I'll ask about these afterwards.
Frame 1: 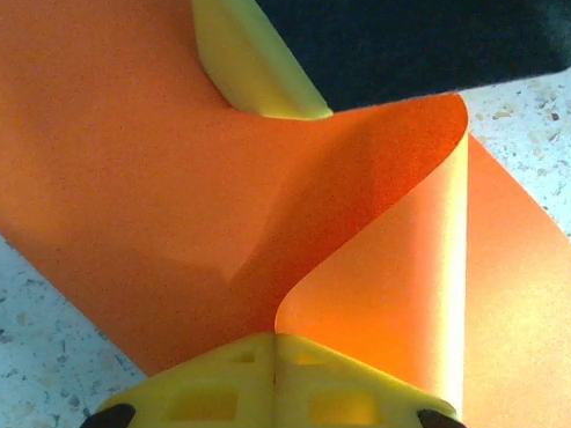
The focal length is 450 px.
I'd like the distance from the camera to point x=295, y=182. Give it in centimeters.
It's 11 cm away.
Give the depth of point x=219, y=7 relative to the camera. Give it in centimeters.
It's 7 cm away.
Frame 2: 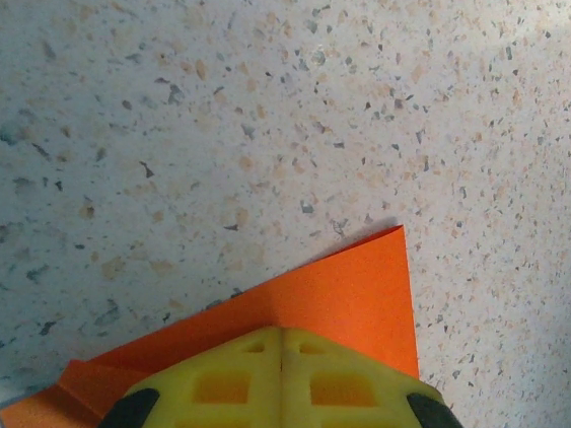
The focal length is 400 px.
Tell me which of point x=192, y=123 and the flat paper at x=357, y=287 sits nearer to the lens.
Point x=192, y=123.
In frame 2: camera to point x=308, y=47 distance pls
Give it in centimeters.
Its depth is about 9 cm.
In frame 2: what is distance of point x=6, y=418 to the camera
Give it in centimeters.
It's about 7 cm away.
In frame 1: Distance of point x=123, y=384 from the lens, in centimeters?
Approximately 10 cm.
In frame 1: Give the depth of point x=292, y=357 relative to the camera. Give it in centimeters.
Its depth is about 8 cm.
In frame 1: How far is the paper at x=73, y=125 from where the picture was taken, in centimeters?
Depth: 10 cm.
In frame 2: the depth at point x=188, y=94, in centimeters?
Point x=188, y=94 sits about 8 cm away.
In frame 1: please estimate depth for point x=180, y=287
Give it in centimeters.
About 10 cm.
